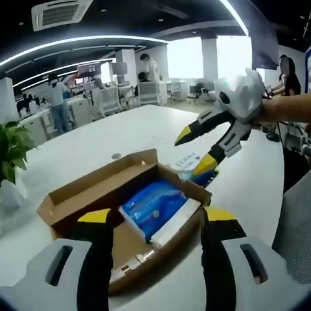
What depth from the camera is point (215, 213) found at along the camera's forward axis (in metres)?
0.089

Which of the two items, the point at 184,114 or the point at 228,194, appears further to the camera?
the point at 184,114

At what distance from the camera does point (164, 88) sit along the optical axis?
4006 millimetres

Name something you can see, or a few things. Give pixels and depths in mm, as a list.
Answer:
- shoe box [113, 201]: 274 mm
- white counter [69, 152]: 595 mm

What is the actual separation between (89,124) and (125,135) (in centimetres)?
42.2

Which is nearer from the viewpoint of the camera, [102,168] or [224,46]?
[102,168]

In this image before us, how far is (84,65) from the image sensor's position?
2416mm

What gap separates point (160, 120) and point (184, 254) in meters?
0.764

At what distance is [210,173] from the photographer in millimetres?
392

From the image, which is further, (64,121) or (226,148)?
(64,121)

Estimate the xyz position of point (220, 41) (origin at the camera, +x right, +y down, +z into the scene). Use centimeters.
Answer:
(231.8, -396.4, 313.1)

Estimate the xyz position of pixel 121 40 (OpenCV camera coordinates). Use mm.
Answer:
(-1344, -4558, 3913)

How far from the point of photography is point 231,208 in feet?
0.969

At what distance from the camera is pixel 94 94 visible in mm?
2558

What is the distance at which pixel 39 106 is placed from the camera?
3.303 meters

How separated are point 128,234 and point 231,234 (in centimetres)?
26.2

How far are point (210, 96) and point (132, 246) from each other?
484.6cm

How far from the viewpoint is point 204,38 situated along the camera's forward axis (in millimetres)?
3417
